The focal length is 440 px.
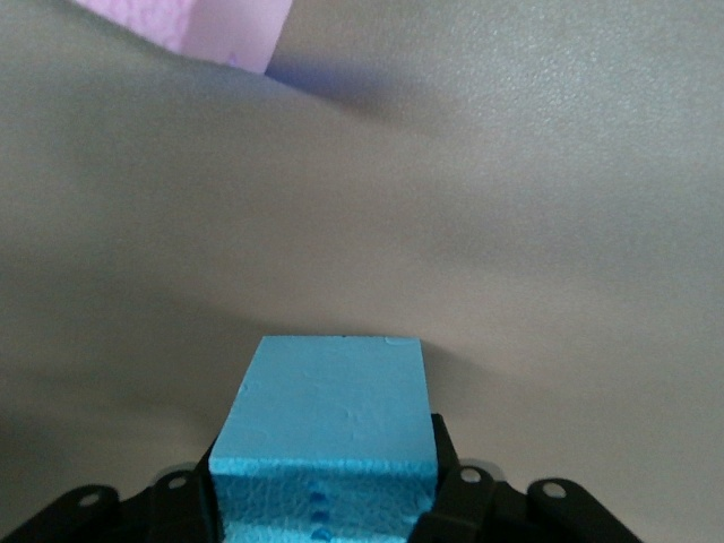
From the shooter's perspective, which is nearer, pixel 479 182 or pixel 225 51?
pixel 225 51

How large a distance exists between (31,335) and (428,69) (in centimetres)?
17.4

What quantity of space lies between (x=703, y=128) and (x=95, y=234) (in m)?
0.199

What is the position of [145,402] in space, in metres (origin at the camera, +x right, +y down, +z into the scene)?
(-0.090, 0.053, 0.178)

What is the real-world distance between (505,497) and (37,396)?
0.183 metres

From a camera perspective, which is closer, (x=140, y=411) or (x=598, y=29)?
(x=598, y=29)

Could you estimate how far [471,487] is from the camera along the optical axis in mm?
108

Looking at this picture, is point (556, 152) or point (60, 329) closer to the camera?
point (556, 152)

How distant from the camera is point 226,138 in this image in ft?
0.449

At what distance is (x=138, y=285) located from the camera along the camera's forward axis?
158 mm

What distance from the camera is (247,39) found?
0.101m

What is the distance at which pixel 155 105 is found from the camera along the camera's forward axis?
134 mm

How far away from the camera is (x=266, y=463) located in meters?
0.111

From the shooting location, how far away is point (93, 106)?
0.134 m

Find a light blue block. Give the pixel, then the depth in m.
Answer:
[322,437], 0.117 m

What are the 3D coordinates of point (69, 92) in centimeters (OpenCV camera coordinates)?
(-9.0, -5.6, 13.3)

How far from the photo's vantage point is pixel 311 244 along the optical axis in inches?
5.90

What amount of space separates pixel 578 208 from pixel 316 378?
4.01 inches
